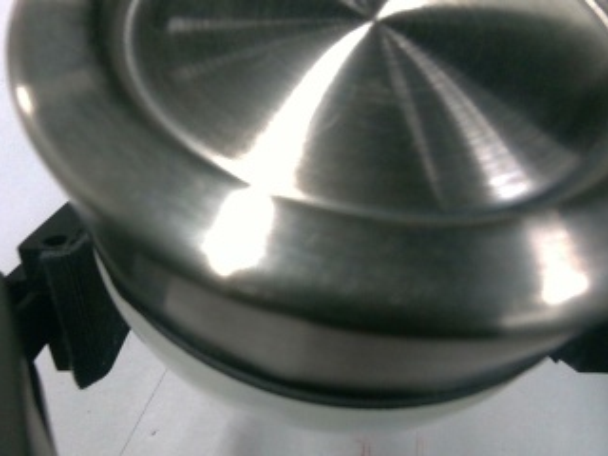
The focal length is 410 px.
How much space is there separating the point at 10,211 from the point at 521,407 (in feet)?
0.910

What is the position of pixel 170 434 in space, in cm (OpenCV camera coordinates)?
(-5.6, 8.7, 17.1)

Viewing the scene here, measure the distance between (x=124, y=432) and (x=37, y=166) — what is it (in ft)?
0.536

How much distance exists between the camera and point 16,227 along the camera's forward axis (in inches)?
8.53

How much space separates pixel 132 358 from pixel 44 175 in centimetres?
12.6

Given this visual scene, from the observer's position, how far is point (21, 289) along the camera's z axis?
0.258ft

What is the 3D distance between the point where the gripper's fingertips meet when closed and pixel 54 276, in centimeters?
6.0

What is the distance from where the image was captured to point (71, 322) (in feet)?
0.259

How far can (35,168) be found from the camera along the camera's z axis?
238 millimetres

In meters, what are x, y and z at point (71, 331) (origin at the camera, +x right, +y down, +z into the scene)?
(-0.046, 0.020, 0.079)

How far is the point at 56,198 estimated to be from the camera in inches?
8.95

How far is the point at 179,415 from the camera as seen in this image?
17.5 cm

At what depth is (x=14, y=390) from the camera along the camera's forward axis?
53mm

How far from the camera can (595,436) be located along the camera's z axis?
7.24 inches

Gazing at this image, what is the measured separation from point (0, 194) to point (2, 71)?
0.361 ft

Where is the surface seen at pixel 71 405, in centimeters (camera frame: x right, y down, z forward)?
(-10.0, 7.7, 17.4)

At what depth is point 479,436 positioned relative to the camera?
0.590 feet

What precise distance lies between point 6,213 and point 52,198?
2.4 centimetres

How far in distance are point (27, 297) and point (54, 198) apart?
175 mm
